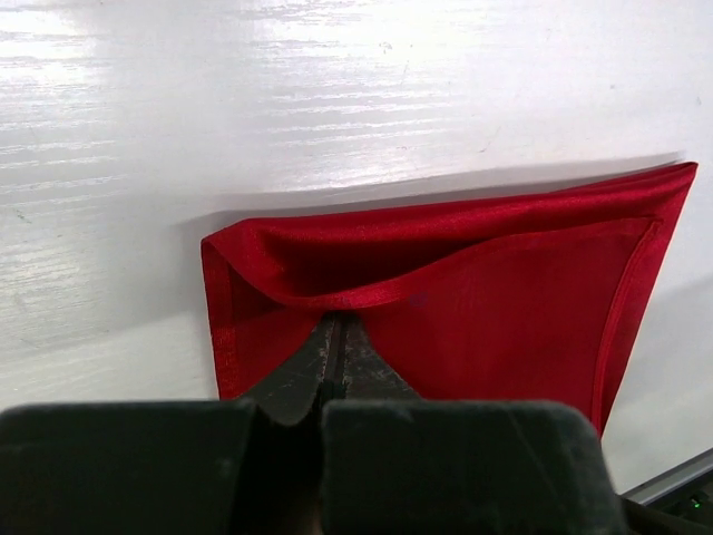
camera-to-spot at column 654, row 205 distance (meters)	0.213
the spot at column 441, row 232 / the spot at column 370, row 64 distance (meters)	0.065
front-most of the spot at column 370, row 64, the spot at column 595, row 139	spot at column 370, row 64
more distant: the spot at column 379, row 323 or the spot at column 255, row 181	spot at column 379, row 323
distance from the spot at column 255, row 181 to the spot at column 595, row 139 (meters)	0.152
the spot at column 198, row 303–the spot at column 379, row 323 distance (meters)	0.072
